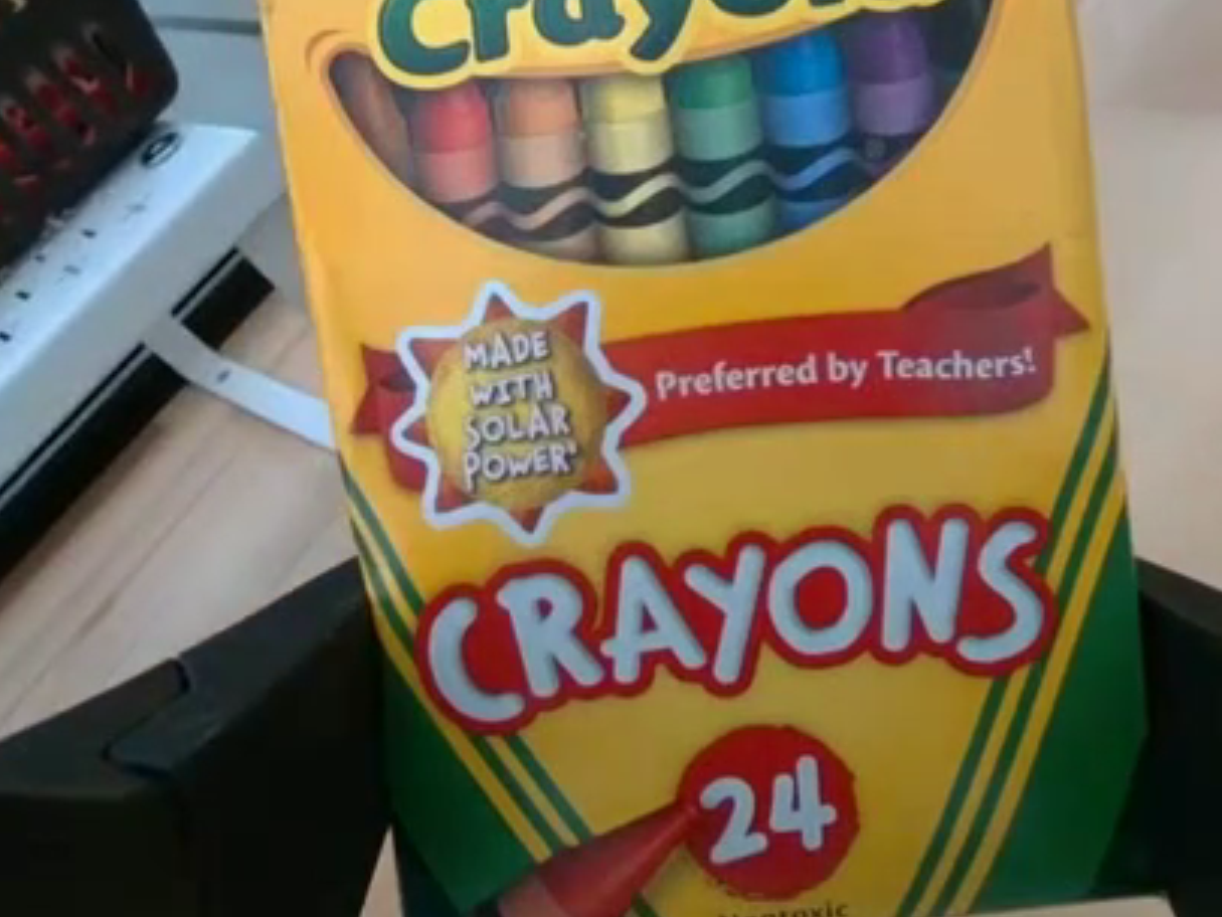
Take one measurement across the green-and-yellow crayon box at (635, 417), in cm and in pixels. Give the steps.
Physical size ≈ 6.4 cm
Edge pixels: (343, 454), (1106, 358)
Apparent size = √((1106 − 343)² + (454 − 358)²) = 769 px
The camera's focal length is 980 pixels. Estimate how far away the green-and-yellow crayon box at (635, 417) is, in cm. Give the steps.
Distance from the camera = focal length × physical size ÷ apparent size = 980 × 6.4 ÷ 769 = 8.2 cm
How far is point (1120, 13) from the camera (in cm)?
32.4
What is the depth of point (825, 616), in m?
0.081
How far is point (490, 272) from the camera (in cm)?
8.0
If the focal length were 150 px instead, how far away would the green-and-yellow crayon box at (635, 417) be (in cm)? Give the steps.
Distance from the camera = focal length × physical size ÷ apparent size = 150 × 6.4 ÷ 769 = 1.2 cm
